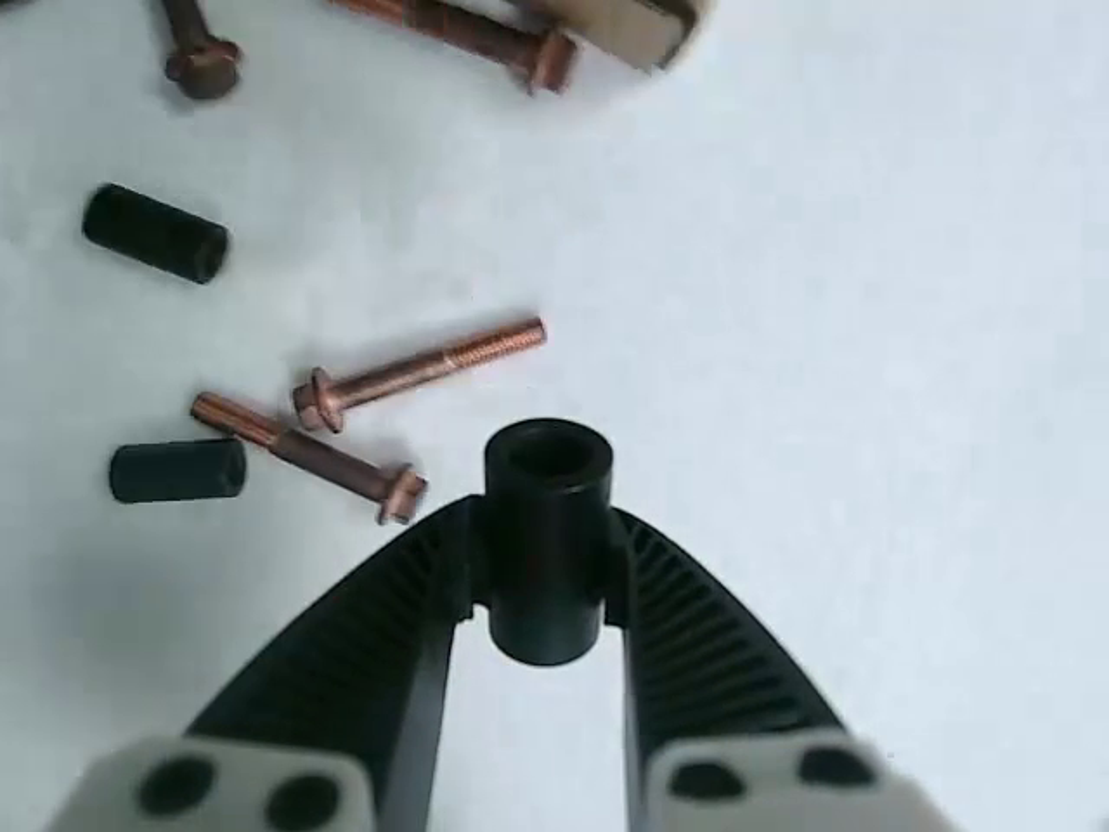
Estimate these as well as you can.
Input: From the image, estimate how long the sleeve at (550,552) really is. In centimeters, please. Reply in plain English.
Output: Roughly 4.3cm at its longest.
Input: Measure the width of the sleeve at (550,552) from the image. In centimeters, please. Reply in plain English.
Output: Close to 2.4cm.
Input: Say the depth of the sleeve at (550,552). In centimeters, please. Reply in plain English.
Output: Estimated at 12.2cm.
